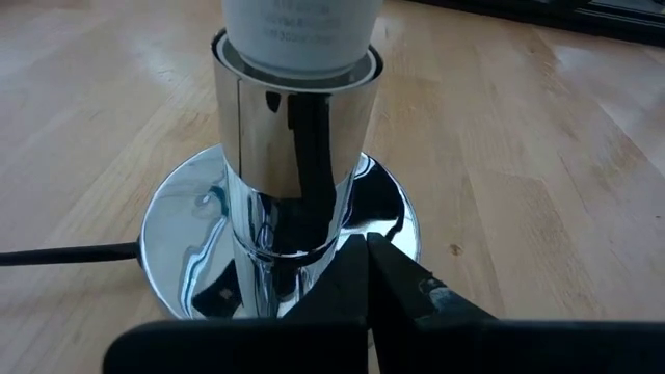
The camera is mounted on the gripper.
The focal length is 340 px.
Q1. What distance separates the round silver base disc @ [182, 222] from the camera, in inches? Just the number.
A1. 5.0

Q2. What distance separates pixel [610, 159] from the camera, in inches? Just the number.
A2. 8.4

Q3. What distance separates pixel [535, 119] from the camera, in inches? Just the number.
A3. 9.3

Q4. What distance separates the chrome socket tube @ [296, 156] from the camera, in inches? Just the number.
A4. 3.2

